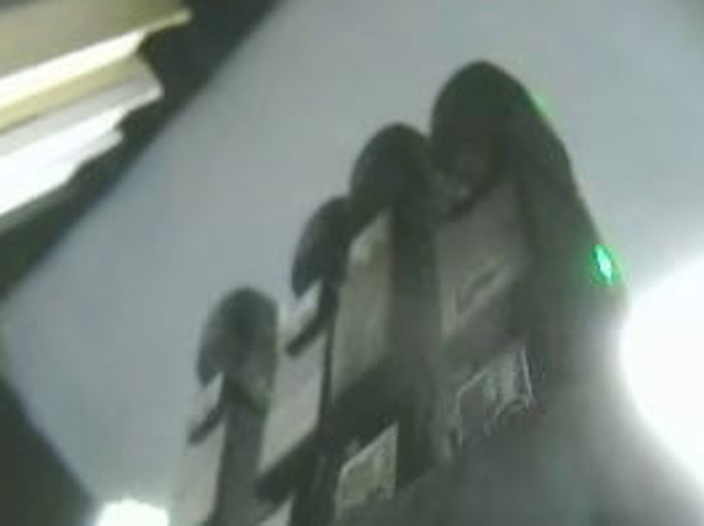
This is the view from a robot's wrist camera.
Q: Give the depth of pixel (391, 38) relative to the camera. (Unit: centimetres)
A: I'd say 39.4 cm.
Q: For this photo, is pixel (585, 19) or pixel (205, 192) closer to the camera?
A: Going with pixel (585, 19).
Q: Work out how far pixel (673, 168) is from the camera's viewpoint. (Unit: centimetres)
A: Approximately 36.9 cm.
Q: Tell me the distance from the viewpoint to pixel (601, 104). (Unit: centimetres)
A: It's roughly 36.9 cm from the lens.
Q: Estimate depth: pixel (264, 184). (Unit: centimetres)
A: Depth: 45.1 cm.
